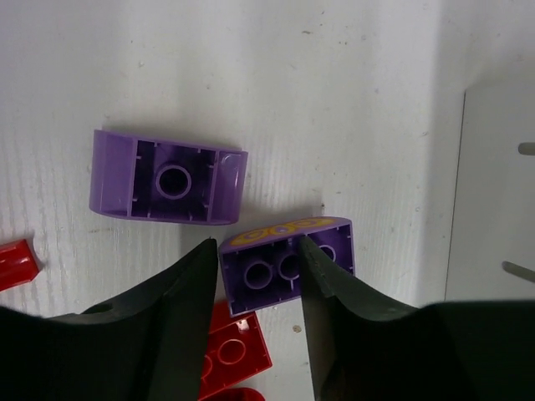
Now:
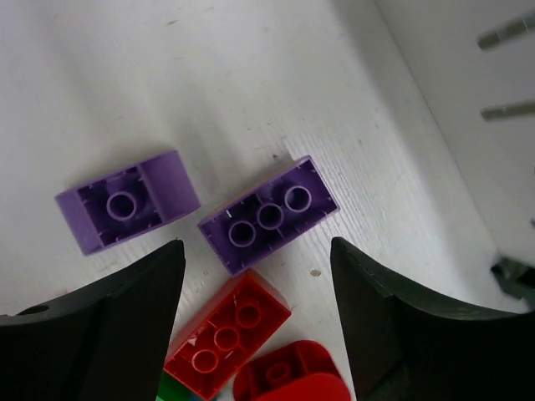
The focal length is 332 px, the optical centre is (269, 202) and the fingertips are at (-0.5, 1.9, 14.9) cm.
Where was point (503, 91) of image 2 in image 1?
out of view
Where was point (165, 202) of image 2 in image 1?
[217, 201]
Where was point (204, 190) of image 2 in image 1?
[244, 203]
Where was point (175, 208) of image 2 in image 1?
[223, 212]
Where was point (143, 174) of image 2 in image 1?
[216, 162]
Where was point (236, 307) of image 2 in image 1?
[224, 339]
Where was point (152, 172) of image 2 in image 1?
[223, 165]
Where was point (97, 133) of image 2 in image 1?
[177, 88]
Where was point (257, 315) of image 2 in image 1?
[239, 355]
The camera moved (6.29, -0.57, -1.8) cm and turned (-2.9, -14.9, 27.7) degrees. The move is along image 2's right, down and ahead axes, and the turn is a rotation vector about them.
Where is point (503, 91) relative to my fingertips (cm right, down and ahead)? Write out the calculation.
Match in image 1: out of view, so can't triangulate
Estimated depth ≈ 13.5 cm
Right of the camera ≈ 9.7 cm
Down from the camera ≈ -4.6 cm
Offset = (right, down, depth) − fingertips = (9.7, -4.6, 13.5) − (-0.5, 1.9, 14.9) = (10.2, -6.5, -1.4) cm
Between the fingers? no
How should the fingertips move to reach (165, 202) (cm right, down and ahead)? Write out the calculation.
Match in image 1: (217, 201)
Lens distortion: small
Without the rotation = (217, 201) rotated by (2.9, 14.9, -27.7) degrees = (302, 188)
Disparity in x = 302 − 165 = 137 px
Pixels from centre = 302 − 269 = 33 px
Depth = (focal length × move right − pixels from centre × move ahead) / disparity = (332 × 6.29 − 33 × (-1.8)) / 137 = (2088.28 − (-59.4)) / 137 = 2147.68 / 137 = 15.7 cm
Right of the camera = (x − centre x) × depth / focal length = (165 − 269) × 15.7 / 332 = -4.9 cm
Down from the camera = (y − centre y) × depth / focal length = (202 − 202) × 15.7 / 332 = 0.0 cm
Offset = (right, down, depth) − fingertips = (-4.9, 0.0, 15.7) − (-0.5, 1.9, 14.9) = (-4.4, -1.9, 0.8) cm
Between the fingers? no
